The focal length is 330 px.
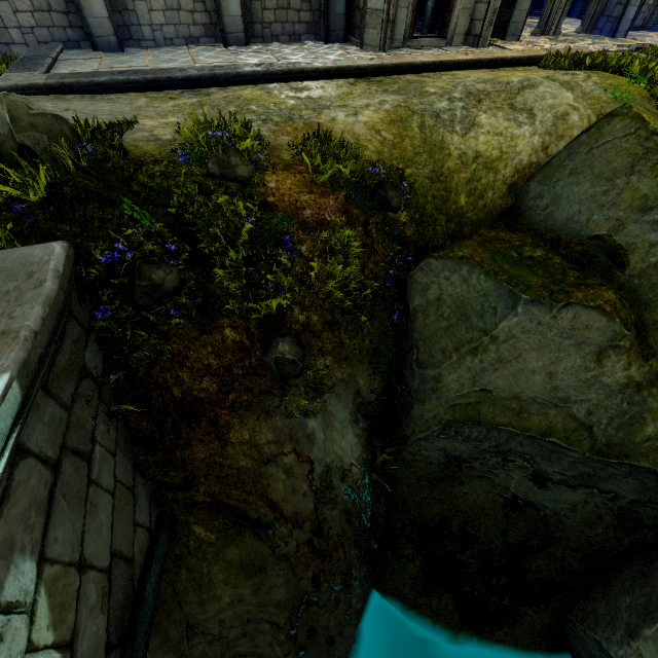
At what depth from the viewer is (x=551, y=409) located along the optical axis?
5.38 meters

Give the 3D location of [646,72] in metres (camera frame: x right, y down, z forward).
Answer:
(7.06, -5.71, 7.32)

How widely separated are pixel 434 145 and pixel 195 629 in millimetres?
9980

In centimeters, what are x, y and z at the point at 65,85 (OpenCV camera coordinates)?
(-537, -495, 670)

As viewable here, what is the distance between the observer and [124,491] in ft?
11.8

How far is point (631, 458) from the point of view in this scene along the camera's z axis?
4.93 metres

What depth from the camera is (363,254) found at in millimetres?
6008

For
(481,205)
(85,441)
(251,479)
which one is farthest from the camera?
(481,205)

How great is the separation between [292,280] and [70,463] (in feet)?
10.5

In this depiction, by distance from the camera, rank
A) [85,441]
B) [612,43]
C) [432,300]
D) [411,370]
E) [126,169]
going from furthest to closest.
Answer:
[612,43] > [411,370] > [432,300] > [126,169] > [85,441]

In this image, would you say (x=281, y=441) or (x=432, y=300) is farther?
(x=432, y=300)

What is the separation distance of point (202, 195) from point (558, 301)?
537 cm

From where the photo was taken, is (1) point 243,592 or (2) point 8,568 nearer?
(2) point 8,568

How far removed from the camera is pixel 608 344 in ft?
15.4

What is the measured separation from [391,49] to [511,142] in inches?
240

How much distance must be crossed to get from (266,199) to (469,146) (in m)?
4.65

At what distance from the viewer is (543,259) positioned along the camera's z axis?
5.57 metres

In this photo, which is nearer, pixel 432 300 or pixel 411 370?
pixel 432 300

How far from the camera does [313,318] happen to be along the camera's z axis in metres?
5.26

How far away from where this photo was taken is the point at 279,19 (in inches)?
403

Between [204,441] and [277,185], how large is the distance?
163 inches

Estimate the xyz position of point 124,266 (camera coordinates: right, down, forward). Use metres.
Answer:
(-2.56, -0.78, 4.12)

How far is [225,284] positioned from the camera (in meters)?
4.81
